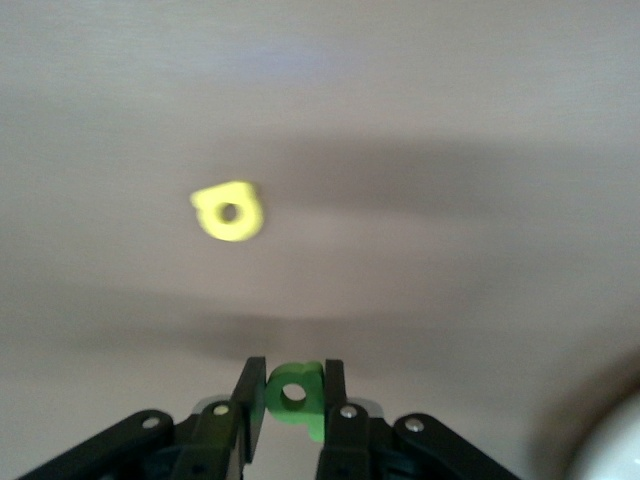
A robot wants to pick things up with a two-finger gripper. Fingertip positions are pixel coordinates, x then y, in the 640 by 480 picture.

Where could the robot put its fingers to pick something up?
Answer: [[183, 223], [281, 196]]

